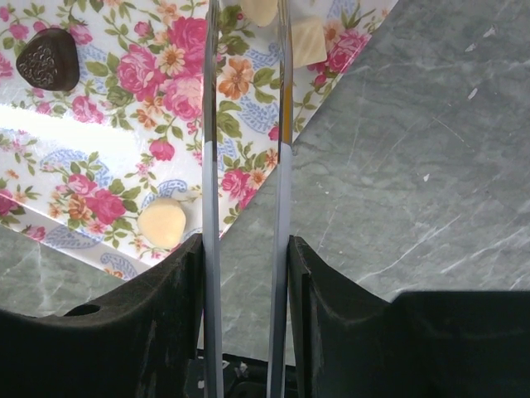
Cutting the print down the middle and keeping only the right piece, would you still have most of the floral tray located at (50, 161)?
no
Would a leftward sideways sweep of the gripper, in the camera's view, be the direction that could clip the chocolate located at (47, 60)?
yes
